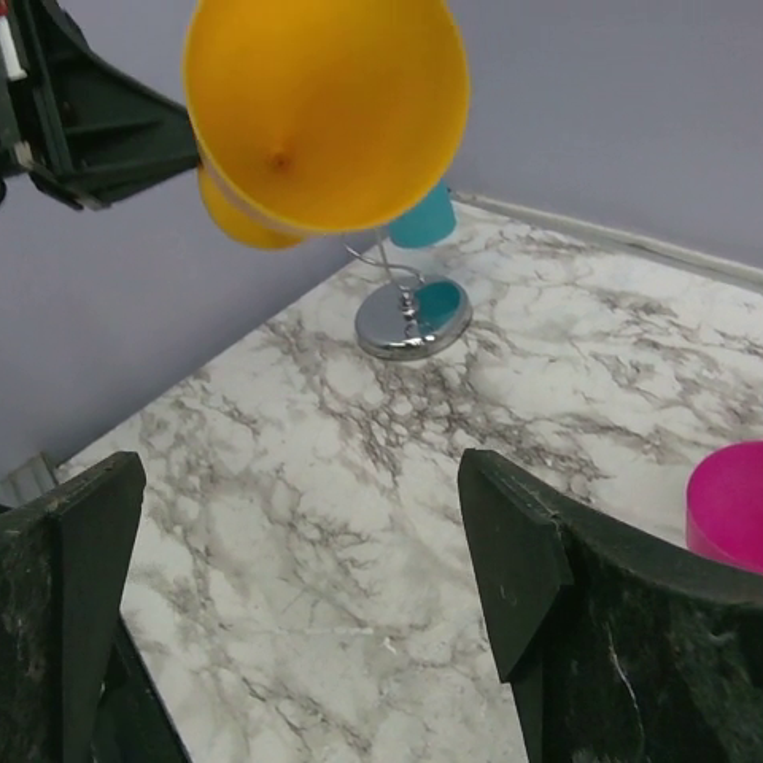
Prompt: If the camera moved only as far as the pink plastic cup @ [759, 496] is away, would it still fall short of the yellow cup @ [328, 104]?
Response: no

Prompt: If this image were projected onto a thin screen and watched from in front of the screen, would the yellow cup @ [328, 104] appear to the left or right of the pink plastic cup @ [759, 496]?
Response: left

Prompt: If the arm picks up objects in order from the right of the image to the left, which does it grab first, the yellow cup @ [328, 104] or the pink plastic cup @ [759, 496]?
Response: the pink plastic cup

